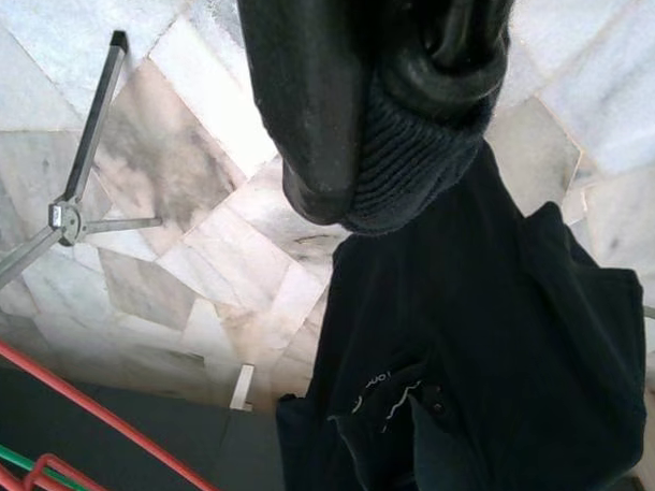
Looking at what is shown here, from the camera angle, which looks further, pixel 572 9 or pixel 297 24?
pixel 572 9

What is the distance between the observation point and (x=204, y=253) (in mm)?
1025

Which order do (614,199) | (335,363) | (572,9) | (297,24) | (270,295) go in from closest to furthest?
(297,24)
(335,363)
(572,9)
(614,199)
(270,295)

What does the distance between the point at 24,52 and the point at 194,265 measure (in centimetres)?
54.6

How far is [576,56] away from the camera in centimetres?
72.7

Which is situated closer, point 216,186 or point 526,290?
point 526,290

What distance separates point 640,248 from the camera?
92.1cm

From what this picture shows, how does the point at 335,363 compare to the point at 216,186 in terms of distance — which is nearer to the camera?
the point at 335,363

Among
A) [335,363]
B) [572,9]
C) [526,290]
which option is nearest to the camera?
[526,290]

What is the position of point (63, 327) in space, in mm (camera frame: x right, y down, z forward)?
(-759, 235, 1206)

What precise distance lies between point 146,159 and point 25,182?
0.314 meters

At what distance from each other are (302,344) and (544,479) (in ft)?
3.012

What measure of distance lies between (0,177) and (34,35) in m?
0.356

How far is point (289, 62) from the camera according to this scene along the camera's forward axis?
70 mm

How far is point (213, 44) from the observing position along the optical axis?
0.765 metres

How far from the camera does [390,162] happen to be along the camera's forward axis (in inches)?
2.63

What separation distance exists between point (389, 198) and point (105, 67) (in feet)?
2.761

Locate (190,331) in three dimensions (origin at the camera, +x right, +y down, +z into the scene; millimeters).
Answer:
(-380, 238, 1175)

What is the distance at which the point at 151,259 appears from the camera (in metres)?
1.046

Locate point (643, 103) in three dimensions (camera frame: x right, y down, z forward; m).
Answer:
(0.567, -0.254, 0.762)

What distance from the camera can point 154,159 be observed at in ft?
2.961

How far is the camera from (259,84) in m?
0.075

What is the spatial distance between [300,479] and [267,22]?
1.449ft
